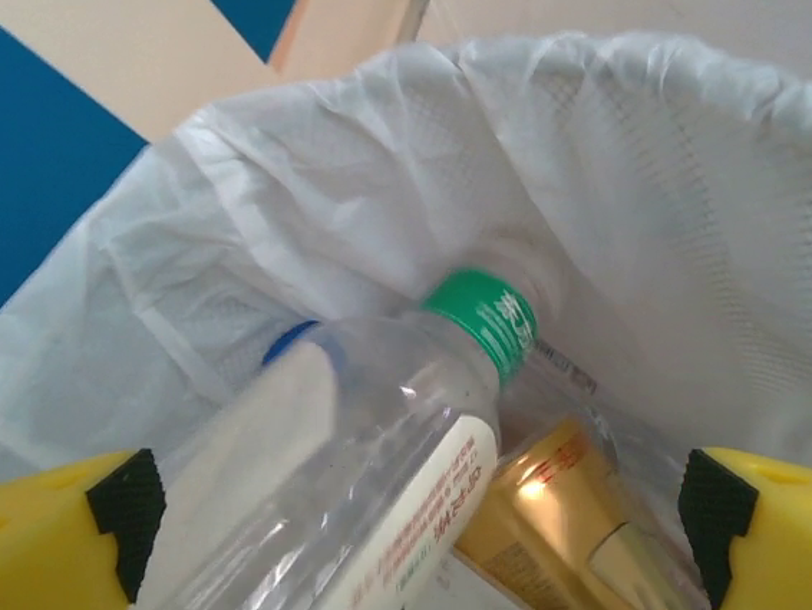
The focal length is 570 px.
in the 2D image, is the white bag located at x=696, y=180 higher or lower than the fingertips higher
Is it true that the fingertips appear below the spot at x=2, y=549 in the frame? no
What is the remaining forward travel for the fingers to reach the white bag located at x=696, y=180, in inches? 2.3 inches
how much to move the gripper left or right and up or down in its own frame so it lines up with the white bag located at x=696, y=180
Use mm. 65 millimetres to the right, 34 millimetres up
